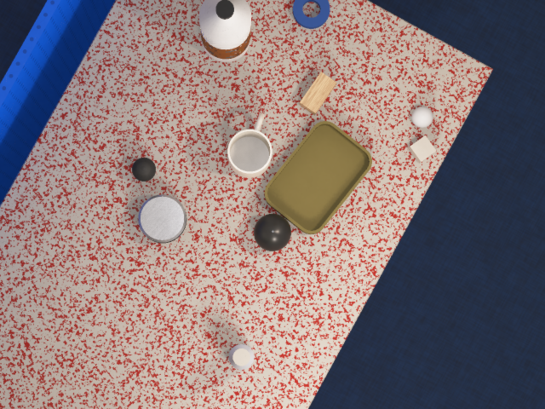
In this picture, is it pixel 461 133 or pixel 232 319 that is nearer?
pixel 232 319

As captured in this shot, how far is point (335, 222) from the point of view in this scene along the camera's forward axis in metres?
3.459

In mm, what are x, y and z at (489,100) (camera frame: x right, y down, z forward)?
(479, -231, 4283)

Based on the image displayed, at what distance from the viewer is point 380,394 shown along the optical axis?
4.234m

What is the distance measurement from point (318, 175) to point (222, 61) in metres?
0.265

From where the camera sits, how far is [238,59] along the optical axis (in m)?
3.475

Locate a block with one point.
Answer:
(318, 93)

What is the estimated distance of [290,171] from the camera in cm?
346.0

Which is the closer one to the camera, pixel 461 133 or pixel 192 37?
pixel 192 37

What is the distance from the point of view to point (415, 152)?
3.436 metres

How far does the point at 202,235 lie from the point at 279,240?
0.492 ft

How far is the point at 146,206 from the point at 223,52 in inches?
12.09

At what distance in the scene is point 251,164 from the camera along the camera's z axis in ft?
11.348

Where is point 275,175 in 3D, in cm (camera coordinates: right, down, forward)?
(0.5, -5.2, 343.6)

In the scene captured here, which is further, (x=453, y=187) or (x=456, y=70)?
(x=453, y=187)

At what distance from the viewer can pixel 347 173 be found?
3.462 metres

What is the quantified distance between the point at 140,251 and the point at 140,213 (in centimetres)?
7.5

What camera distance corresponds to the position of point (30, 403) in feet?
11.243
